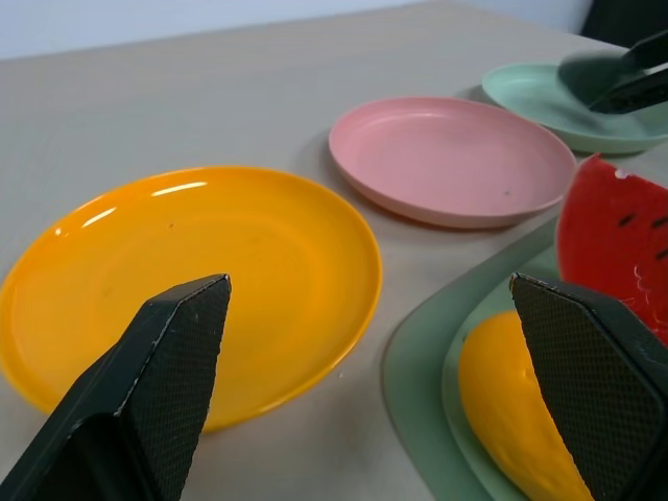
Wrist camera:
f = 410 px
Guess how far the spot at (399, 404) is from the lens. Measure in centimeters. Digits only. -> 18.1
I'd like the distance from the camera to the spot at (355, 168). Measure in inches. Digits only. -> 12.5
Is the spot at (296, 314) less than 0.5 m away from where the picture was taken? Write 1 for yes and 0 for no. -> 1
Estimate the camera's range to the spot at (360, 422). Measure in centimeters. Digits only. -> 17.7
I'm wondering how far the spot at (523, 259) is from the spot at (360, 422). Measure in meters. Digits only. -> 0.146
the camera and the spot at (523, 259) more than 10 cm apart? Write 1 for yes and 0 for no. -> 1
